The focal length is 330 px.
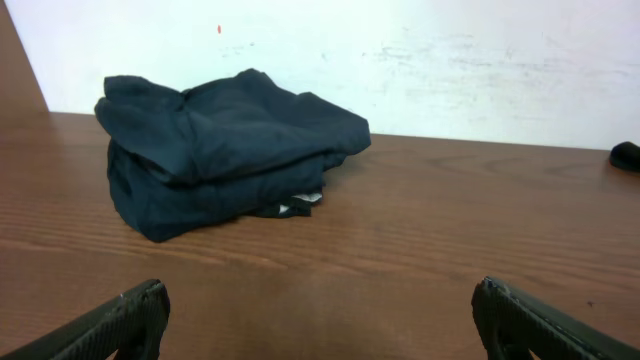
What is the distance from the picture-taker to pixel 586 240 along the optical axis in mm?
384

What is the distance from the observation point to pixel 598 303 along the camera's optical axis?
1.004 ft

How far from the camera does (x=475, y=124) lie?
60.1 cm

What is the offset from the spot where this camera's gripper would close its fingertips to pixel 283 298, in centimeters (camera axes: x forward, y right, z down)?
(19.7, -3.4, 7.3)

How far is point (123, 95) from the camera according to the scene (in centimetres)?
39.4

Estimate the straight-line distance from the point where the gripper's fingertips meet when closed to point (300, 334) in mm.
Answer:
193

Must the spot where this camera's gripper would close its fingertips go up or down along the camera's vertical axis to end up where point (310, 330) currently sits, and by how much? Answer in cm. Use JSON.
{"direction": "down", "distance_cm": 9.0}

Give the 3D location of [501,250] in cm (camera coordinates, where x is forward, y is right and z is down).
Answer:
(36.2, 20.1, 7.9)

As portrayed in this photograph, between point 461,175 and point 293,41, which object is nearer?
point 461,175

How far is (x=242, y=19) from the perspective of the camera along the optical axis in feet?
1.728

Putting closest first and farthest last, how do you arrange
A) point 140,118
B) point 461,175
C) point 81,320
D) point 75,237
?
point 81,320, point 140,118, point 75,237, point 461,175

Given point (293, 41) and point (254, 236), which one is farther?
point (293, 41)

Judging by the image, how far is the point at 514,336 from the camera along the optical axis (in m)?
0.078

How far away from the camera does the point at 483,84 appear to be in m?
0.562

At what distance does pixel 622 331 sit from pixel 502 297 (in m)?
0.313

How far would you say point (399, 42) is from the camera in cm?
53.4

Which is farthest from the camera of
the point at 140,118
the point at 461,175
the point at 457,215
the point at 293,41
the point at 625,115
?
the point at 625,115

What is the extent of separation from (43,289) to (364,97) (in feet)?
1.655

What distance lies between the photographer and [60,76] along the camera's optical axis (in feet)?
1.933

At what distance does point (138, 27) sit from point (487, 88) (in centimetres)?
60.6

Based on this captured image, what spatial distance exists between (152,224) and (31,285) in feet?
0.362

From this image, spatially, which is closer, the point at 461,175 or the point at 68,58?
the point at 461,175

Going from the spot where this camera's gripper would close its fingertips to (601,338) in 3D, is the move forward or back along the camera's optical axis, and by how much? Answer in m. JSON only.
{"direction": "back", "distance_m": 0.036}

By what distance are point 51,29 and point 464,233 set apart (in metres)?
0.726

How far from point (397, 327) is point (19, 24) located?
74.7 cm

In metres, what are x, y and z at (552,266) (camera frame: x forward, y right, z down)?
(0.344, 0.246, 0.092)

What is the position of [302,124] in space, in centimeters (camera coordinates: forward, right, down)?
(41.5, -2.5, -7.1)
